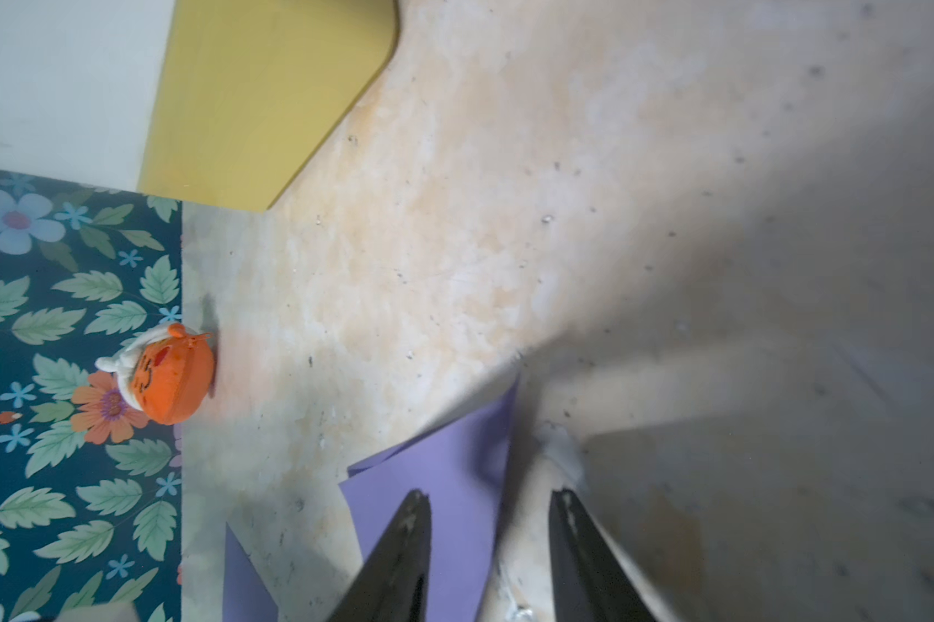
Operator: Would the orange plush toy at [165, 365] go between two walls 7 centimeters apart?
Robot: No.
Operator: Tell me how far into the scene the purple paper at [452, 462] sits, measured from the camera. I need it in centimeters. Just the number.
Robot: 13.4
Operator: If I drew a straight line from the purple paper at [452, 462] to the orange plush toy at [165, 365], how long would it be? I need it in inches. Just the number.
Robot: 15.0
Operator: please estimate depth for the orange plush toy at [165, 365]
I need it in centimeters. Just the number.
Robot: 36.7
